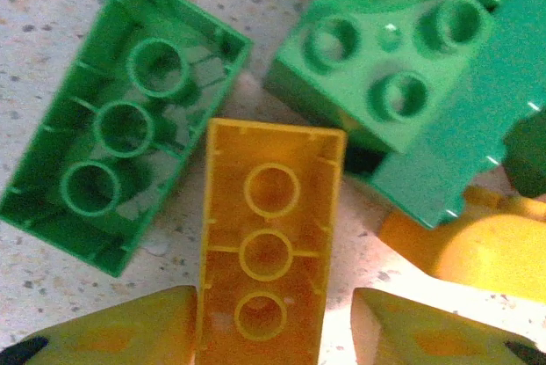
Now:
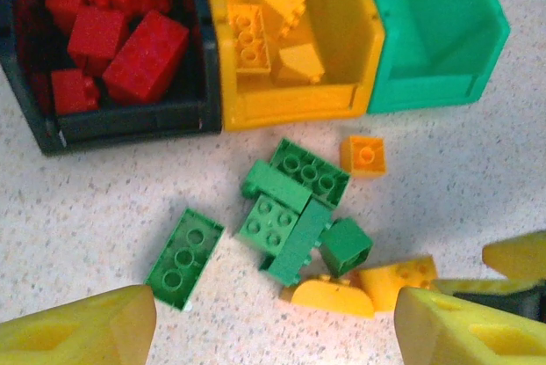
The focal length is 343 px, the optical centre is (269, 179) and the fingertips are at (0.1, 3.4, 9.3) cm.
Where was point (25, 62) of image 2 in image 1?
out of view
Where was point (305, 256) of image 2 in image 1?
[497, 142]
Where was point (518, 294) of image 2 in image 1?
out of view
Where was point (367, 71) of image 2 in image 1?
out of view
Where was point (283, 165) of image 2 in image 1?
out of view
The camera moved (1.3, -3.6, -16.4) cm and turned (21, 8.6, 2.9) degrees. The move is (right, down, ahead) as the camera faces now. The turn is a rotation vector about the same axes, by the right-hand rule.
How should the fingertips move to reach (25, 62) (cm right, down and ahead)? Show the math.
Match in image 1: out of view, so can't triangulate
Estimated depth ≈ 19.5 cm
Right of the camera ≈ -14.1 cm
Down from the camera ≈ -6.7 cm
Offset = (right, down, depth) - fingertips = (-14.1, -6.7, 19.5) - (0.1, 3.4, 9.3) = (-14.2, -10.1, 10.2) cm
Between the fingers? no
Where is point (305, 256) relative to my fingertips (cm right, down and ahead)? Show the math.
Match in image 1: (497, 142)
Lens distortion: small
Corrected for the turn = (497, 142) rotated by (-21, -8.6, -2.9) degrees = (434, 258)
Shift in x = 434 - 305 = 129 px
Pixels from centre = 434 - 269 = 165 px
Depth = (focal length * move right - pixels from centre * move ahead) / shift = (343 * 1.3 - 165 * (-16.4)) / 129 = (445.9 - (-2706)) / 129 = 3151.9 / 129 = 24.4 cm
Right of the camera = (x - centre x) * depth / focal length = (305 - 269) * 24.4 / 343 = 2.6 cm
Down from the camera = (y - centre y) * depth / focal length = (256 - 179) * 24.4 / 343 = 5.5 cm
Offset = (right, down, depth) - fingertips = (2.6, 5.5, 24.4) - (0.1, 3.4, 9.3) = (2.5, 2.1, 15.1) cm
Between the fingers? no
